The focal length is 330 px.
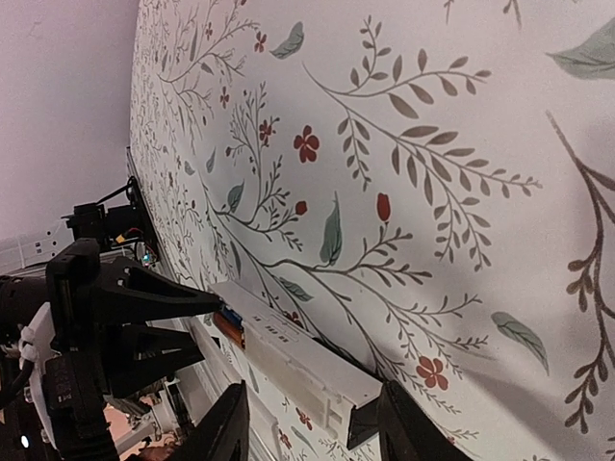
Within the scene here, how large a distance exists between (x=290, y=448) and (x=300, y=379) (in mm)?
142

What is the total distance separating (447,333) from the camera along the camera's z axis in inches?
3.85

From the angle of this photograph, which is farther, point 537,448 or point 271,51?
point 271,51

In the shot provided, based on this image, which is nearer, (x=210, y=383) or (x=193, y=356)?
(x=193, y=356)

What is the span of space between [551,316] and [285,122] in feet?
0.43

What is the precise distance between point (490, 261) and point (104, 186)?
82.3 cm

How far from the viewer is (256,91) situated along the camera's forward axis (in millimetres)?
164

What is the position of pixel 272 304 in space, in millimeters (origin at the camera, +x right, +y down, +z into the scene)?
(-21, 44, 193)

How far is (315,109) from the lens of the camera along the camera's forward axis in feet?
0.43

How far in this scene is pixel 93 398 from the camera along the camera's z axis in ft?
0.31

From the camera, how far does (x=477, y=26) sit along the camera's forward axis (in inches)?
2.71

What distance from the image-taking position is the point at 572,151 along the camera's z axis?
2.29 inches

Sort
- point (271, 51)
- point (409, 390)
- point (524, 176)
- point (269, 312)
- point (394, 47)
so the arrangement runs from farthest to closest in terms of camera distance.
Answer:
point (269, 312), point (271, 51), point (409, 390), point (394, 47), point (524, 176)

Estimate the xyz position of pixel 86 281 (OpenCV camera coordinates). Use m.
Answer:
(-0.126, 0.029, 0.157)

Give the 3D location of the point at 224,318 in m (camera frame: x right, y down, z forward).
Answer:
(-0.054, 0.057, 0.205)

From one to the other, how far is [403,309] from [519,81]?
8.3cm

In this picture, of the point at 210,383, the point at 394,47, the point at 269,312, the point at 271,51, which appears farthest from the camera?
the point at 210,383

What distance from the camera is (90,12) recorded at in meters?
0.43

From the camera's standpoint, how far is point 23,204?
1.898ft

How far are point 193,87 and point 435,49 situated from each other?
0.712 feet

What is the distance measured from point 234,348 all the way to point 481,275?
0.784ft

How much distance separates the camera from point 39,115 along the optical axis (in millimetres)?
489
